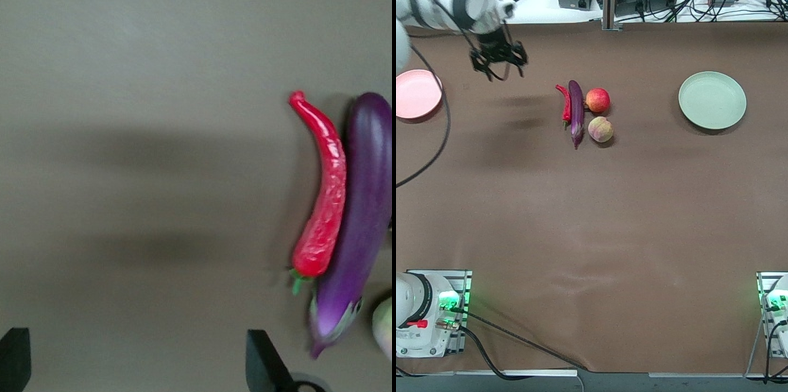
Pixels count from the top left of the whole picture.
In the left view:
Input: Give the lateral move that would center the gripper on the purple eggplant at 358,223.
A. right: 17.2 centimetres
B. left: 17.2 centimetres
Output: A
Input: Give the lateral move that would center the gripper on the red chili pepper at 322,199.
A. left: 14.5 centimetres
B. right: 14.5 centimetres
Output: B
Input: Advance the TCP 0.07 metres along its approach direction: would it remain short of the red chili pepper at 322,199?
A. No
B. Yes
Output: B
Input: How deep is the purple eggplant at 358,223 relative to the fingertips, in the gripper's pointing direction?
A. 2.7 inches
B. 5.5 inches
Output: B
